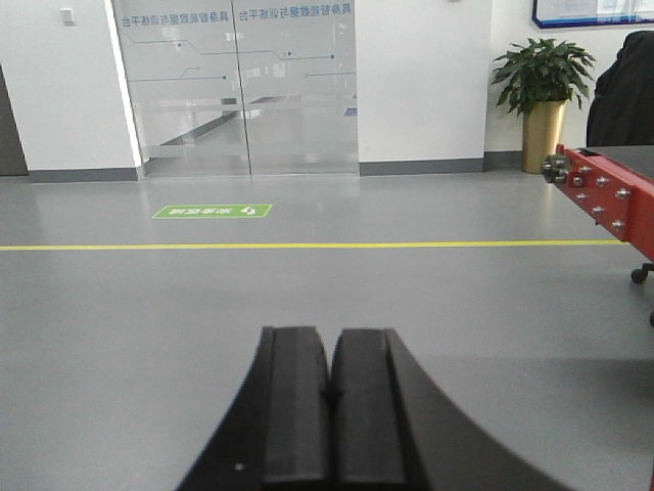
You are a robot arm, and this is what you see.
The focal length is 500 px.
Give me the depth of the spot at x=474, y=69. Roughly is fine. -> 3.7 m
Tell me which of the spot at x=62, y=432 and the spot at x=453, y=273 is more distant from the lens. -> The spot at x=453, y=273
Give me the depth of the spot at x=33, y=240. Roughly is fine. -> 2.9 m
